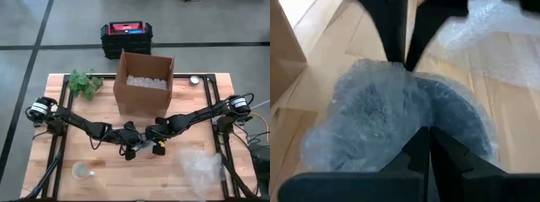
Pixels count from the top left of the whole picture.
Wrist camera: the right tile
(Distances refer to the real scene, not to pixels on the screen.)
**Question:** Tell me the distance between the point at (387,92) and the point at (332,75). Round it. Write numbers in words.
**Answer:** six inches

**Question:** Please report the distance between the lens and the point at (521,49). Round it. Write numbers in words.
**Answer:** twelve inches

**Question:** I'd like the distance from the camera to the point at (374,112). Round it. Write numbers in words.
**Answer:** five inches

